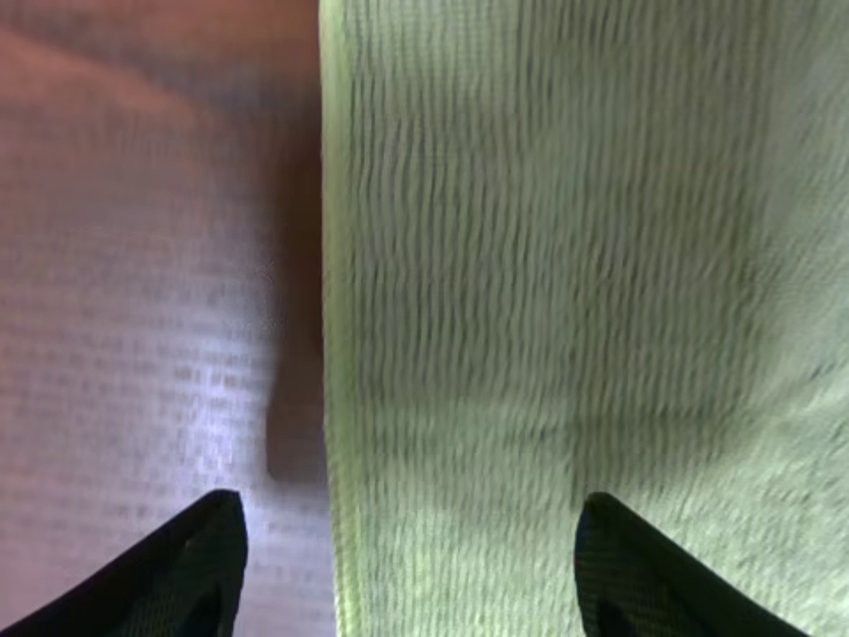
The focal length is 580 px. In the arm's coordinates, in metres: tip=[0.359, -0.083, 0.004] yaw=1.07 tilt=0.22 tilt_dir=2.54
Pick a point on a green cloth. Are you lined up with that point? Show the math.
Green cloth: at (646, 183)
Where the gripper would land: (400, 475)
Gap right in the image ≈ 0.040 m
Gap up in the image ≈ 0.055 m
Image right, in the arm's axes = (cos(yaw), sin(yaw)) = (cos(1.07), sin(1.07)) = (0.480, 0.877)
Image up, in the arm's axes = (-sin(yaw), cos(yaw)) = (-0.877, 0.480)
Move = gap right · image right + gap up · image up = 0.040 · (0.480, 0.877) + 0.055 · (-0.877, 0.480) = (-0.029, 0.061) m
Goal = tip + move = (0.359, -0.083) + (-0.029, 0.061) = (0.330, -0.022) m
Distance to move = √((-0.029)² + 0.061²) = 0.068 m
Lined up (within 0.02 m)? 0.068 ≥ 0.02, so no
